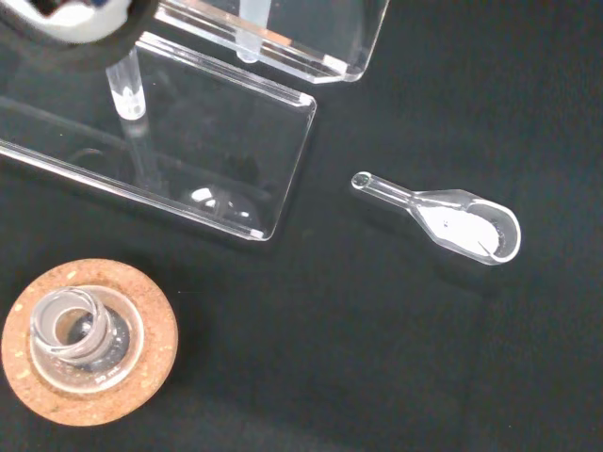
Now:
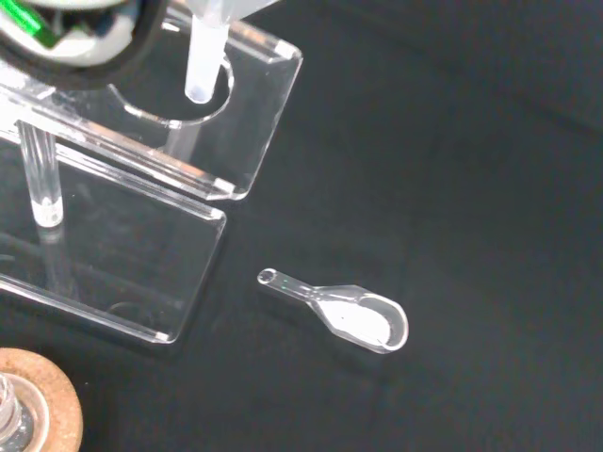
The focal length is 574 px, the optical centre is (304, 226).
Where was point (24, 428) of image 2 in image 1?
[119, 340]
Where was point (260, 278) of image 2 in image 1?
[354, 182]
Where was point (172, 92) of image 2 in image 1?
out of view
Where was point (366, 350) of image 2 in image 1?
[472, 261]
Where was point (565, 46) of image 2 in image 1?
out of view
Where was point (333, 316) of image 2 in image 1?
[435, 224]
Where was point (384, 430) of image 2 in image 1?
[488, 345]
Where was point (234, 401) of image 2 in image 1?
[327, 312]
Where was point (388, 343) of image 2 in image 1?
[497, 253]
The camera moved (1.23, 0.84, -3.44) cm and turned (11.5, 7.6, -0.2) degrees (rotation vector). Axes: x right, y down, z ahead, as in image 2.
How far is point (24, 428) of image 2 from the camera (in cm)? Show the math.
In image 1: (119, 340)
Lens distortion: small
Corrected for the turn = (119, 340) rotated by (-11.5, -7.6, 0.2) degrees = (14, 476)
Parallax in y = 476 - 428 = 48 px
Pixels from centre = 476 - 226 = 250 px
Depth = (focal length * move down - pixels from centre * move ahead) / parallax = (574 * 0.84 - 250 * (-3.44)) / 48 = (482.16 - (-860)) / 48 = 1342.16 / 48 = 28.0 cm
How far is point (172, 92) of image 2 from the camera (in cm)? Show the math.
In image 1: out of view, so can't triangulate
Depth ~ 41.4 cm
